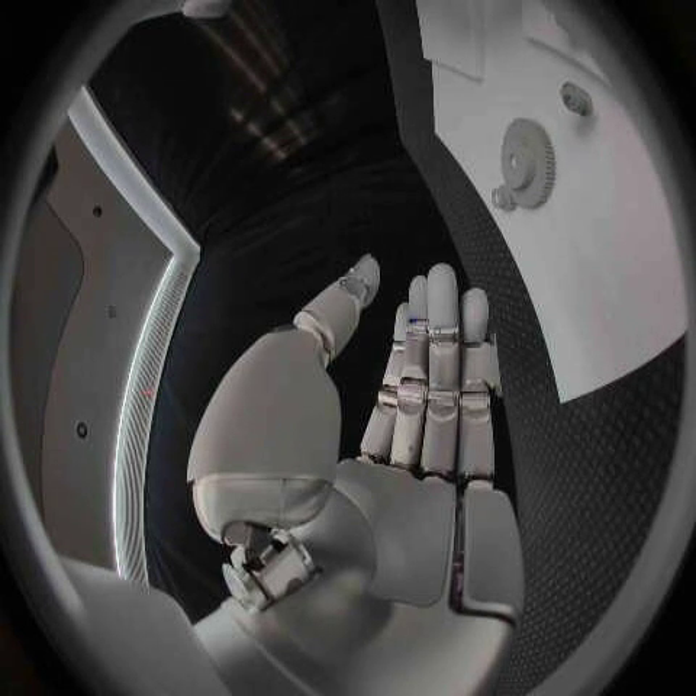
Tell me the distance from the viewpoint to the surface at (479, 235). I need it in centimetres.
Roughly 21 cm.
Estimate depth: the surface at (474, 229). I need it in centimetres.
Roughly 21 cm.
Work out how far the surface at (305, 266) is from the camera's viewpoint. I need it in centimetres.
Roughly 92 cm from the viewpoint.
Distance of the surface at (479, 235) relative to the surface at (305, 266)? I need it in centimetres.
Around 83 cm, point to point.
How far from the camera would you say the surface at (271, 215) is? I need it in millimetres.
It's 1124 mm away.
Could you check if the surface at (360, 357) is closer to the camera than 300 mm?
Nope.
